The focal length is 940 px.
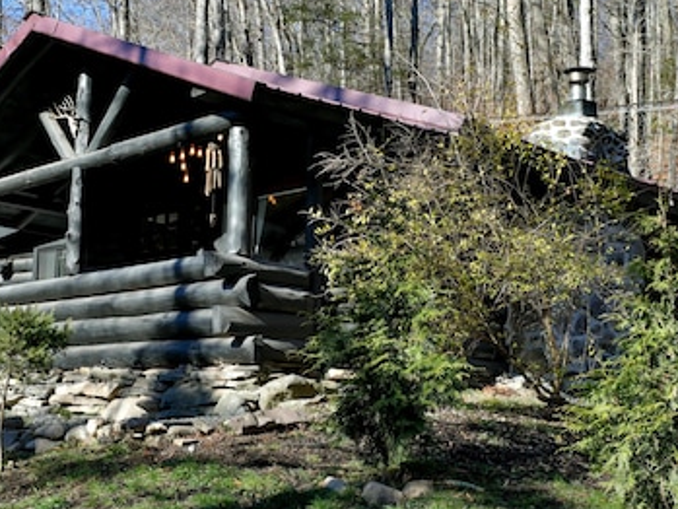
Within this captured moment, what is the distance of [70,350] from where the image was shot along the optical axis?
1026 cm

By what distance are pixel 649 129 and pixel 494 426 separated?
1461cm

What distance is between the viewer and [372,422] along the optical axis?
6092 mm

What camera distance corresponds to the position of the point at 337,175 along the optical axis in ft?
30.0

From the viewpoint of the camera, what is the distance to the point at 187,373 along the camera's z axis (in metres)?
8.75

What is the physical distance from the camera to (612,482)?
4.72 metres

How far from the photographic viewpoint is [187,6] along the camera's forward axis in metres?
30.8

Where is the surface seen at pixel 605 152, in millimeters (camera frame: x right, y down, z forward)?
(2971, -1146, 10555)

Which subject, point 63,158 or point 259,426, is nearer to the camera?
point 259,426

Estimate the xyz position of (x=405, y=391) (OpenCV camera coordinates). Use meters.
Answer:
(0.41, 0.86, 6.02)

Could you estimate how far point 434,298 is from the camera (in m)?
6.47

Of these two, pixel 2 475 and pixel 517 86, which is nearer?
pixel 2 475

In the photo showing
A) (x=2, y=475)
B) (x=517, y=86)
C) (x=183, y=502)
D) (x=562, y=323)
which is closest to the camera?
(x=183, y=502)

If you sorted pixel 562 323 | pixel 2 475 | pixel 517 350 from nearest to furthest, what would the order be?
pixel 2 475 → pixel 517 350 → pixel 562 323

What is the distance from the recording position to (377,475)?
605cm

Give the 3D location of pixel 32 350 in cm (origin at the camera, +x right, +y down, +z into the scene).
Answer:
(-234, 73, 709)

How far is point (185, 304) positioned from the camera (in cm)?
903

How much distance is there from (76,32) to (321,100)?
130 inches

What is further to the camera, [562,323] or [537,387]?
[562,323]

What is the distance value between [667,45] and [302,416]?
2308cm

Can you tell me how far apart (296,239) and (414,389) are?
652 cm

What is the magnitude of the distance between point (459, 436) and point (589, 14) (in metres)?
8.60

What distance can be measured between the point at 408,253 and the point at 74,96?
20.7ft
